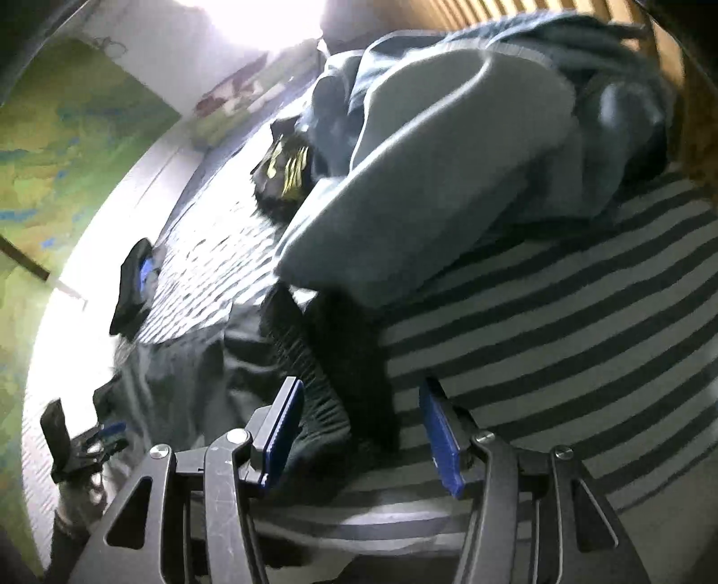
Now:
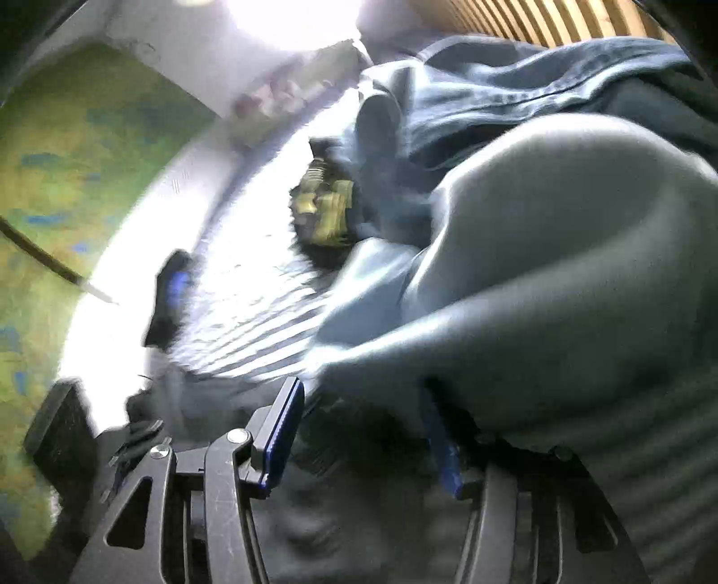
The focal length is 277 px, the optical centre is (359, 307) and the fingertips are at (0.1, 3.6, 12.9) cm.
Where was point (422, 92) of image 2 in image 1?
[365, 71]
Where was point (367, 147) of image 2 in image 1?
[320, 112]
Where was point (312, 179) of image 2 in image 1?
[272, 152]
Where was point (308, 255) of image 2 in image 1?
[267, 216]
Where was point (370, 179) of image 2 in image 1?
[322, 136]
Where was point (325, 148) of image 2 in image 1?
[285, 128]
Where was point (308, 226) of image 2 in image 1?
[268, 188]
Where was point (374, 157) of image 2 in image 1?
[325, 119]
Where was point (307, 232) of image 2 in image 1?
[267, 193]
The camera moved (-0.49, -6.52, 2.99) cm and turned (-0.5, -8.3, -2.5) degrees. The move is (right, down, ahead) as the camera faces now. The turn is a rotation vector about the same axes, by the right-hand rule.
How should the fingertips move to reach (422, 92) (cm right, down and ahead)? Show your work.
In image 1: (365, 71)
Lens distortion: too large to triangulate
Estimated depth: about 13.4 cm
Right of the camera: about 4.0 cm
Down from the camera: about -13.7 cm
From the fingertips = (right, down, depth) - fingertips = (4.0, -13.7, 13.4) - (0.1, 3.6, 12.9) = (3.9, -17.3, 0.5) cm
Would closing now pinch that exact spot? no
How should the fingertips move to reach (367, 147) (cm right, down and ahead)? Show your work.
In image 1: (320, 112)
Lens distortion: too large to triangulate
Estimated depth: about 16.4 cm
Right of the camera: about 0.5 cm
Down from the camera: about -10.8 cm
From the fingertips = (right, down, depth) - fingertips = (0.5, -10.8, 16.4) - (0.1, 3.6, 12.9) = (0.4, -14.4, 3.5) cm
Would closing now pinch that exact spot? no
